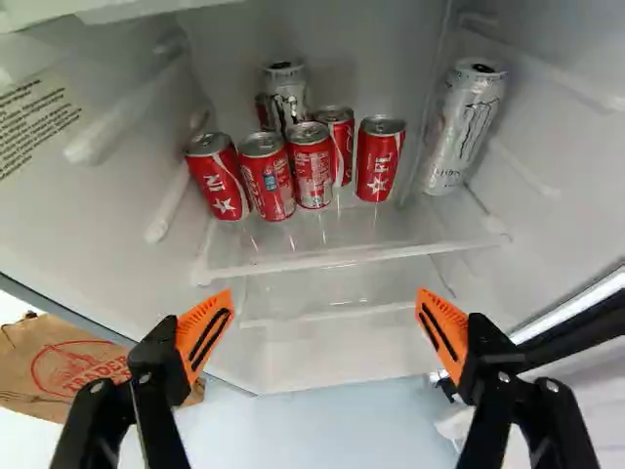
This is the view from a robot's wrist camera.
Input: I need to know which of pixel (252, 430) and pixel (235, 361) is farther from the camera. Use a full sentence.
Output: Of the pair pixel (252, 430) and pixel (235, 361), the one farther out is pixel (252, 430).
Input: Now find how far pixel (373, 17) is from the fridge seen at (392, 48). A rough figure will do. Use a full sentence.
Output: Taking depth into account, the fridge seen at (392, 48) and pixel (373, 17) are 50 mm apart.
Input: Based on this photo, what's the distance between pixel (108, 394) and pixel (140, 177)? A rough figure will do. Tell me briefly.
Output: The estimated distance from pixel (140, 177) to pixel (108, 394) is 183 mm.
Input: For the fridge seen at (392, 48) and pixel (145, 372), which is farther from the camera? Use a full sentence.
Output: Of the two, the fridge seen at (392, 48) and pixel (145, 372), the farther is the fridge seen at (392, 48).
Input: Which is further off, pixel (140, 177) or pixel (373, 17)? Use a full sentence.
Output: Between pixel (140, 177) and pixel (373, 17), the more distant from the lens is pixel (373, 17).
